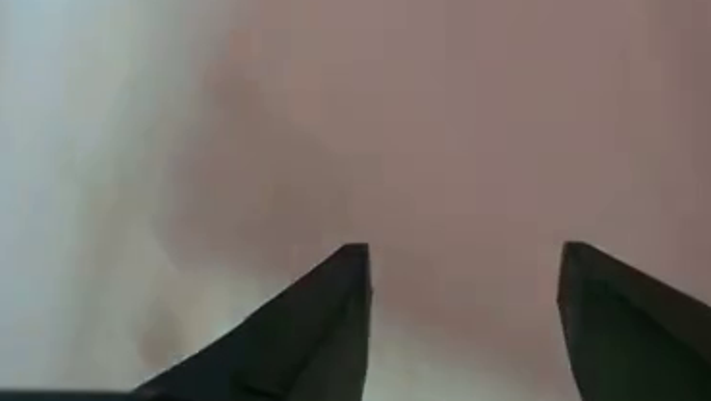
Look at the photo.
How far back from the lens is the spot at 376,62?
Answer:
approx. 188 millimeters
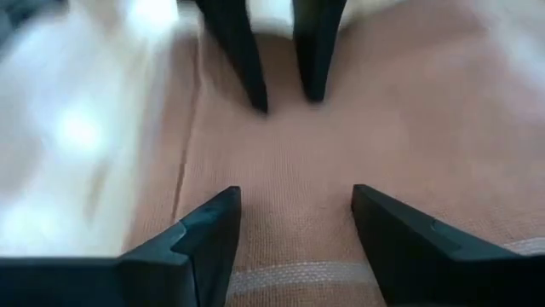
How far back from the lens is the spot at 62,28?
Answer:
approx. 270 millimeters
